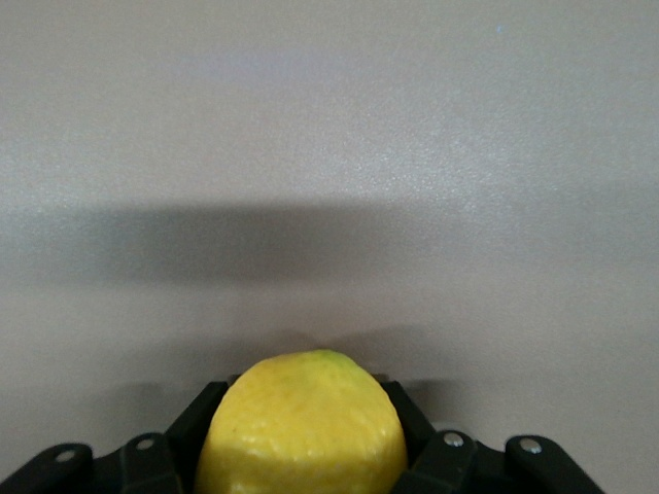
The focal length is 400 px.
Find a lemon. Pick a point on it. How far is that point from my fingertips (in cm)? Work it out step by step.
Where the fingertips would meet: pixel (305, 393), depth ≈ 16.4 cm
Lemon: pixel (307, 424), depth ≈ 10.4 cm
Forward = object depth - fingertip depth = 10.4 - 16.4 = -6.0 cm
Right of the fingertips ≈ 0.4 cm
Down from the fingertips ≈ -1.4 cm
Straight-line distance = √(forward² + right² + down²) = √((-6.0)² + 0.4² + (-1.4)²) = 6.2 cm
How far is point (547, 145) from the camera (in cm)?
14.1
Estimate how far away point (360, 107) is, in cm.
14.0
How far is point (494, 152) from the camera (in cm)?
14.1
